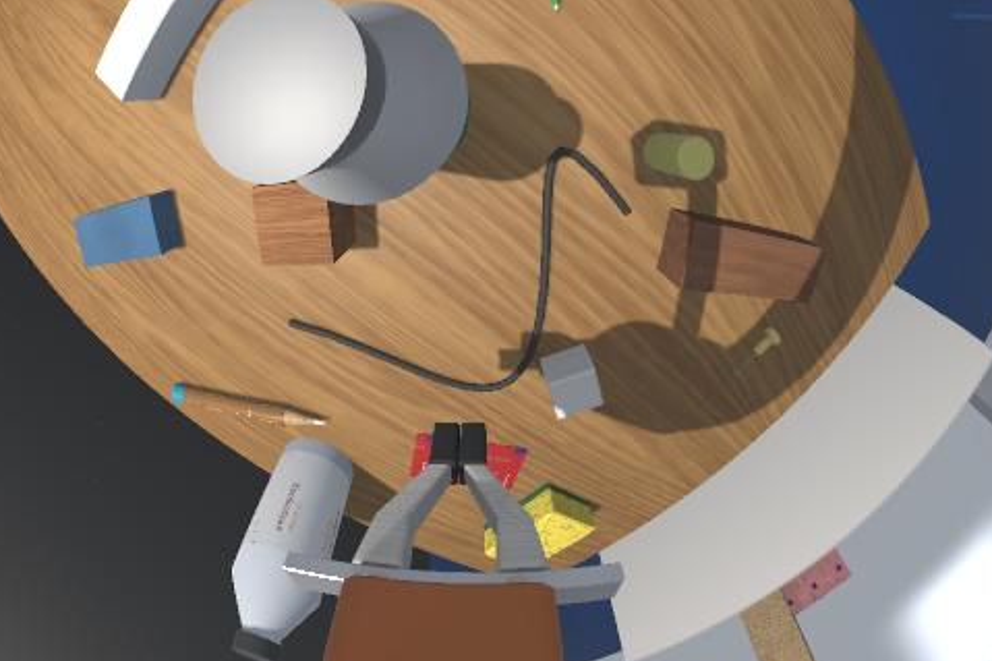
How far forward is the point at <423, 440>, measured from the fingertips along where the gripper points?
Answer:
approx. 10.5 cm
Figure out whether the block at <738, 257> lies left or right of the hand.
Answer:
right
Give the sideways, vertical and forward/back distances from the fingertips to the bottle at <319, 90>.
Answer:
left 1.4 cm, up 11.1 cm and back 5.9 cm
Still short of the cube at <572, 380> after the jaws advance 3.9 cm straight ahead? (Y/N)
Answer:
Y
